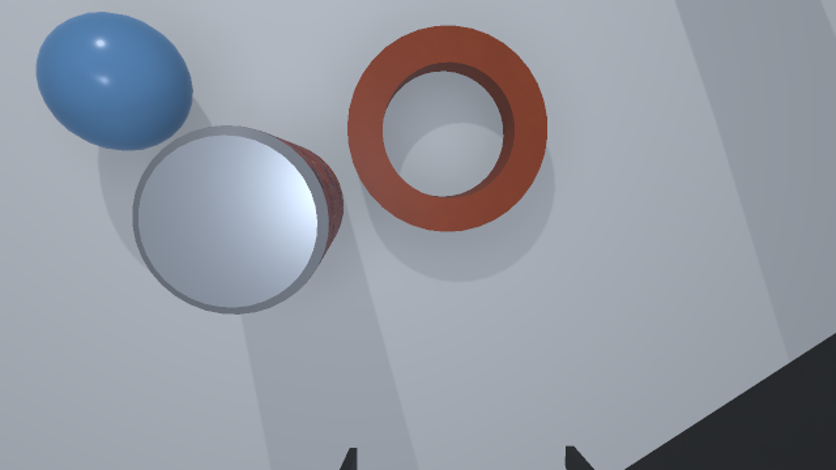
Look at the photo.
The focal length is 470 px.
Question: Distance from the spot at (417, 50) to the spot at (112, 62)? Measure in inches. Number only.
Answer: 5.8

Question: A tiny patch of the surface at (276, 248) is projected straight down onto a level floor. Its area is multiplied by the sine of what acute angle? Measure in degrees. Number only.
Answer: 90

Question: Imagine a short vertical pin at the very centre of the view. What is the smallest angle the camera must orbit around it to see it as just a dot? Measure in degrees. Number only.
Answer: 9

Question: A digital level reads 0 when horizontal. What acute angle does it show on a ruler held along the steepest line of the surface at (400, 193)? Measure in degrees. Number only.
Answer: 0

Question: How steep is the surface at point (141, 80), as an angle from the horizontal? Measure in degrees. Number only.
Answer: 40

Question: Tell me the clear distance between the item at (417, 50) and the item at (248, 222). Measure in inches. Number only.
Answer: 0.5

